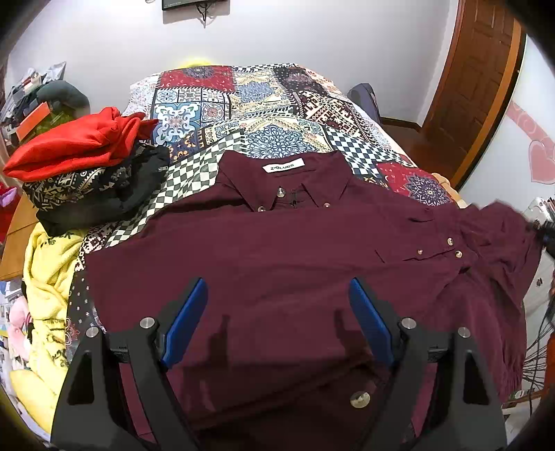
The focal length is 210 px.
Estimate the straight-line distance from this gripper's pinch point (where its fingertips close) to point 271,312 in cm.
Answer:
5.3

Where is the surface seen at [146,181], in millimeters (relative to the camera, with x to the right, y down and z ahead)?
(-220, -71, 302)

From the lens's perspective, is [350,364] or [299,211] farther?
[299,211]

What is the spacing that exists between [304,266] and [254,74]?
0.704 meters

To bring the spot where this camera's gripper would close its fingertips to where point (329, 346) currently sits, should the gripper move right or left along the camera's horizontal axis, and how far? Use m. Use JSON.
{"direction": "right", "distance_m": 0.039}

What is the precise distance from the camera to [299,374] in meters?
0.122

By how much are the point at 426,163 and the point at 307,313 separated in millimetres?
1825

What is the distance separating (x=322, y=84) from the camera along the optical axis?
2.075 ft

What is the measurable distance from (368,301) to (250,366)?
0.102 m

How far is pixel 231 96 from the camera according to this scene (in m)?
0.545

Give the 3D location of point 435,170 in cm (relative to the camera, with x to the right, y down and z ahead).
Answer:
(129.2, -43.6, 137.4)

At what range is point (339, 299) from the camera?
17.9 centimetres

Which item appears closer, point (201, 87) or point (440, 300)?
point (440, 300)

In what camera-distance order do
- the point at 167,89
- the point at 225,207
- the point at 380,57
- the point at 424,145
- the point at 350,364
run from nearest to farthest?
the point at 350,364 → the point at 225,207 → the point at 167,89 → the point at 380,57 → the point at 424,145

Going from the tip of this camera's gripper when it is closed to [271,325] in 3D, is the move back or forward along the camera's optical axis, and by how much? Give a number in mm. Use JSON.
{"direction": "forward", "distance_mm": 26}

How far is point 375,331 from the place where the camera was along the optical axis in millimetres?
74

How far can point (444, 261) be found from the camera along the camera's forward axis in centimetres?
22.1

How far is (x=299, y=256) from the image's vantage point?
0.217 metres

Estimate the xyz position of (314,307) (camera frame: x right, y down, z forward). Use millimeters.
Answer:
(31, 72, 171)

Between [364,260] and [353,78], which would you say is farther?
[353,78]

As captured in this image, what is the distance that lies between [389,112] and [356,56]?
2.216 feet

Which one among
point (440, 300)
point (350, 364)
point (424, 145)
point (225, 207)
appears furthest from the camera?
point (424, 145)

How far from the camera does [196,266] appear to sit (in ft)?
0.657

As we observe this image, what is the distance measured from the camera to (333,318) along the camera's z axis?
0.532 ft

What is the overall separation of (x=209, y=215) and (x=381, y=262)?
210 mm

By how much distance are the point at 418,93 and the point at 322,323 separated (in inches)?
89.20

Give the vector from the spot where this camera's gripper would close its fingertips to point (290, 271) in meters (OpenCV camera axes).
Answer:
(0.012, 0.011, 0.071)
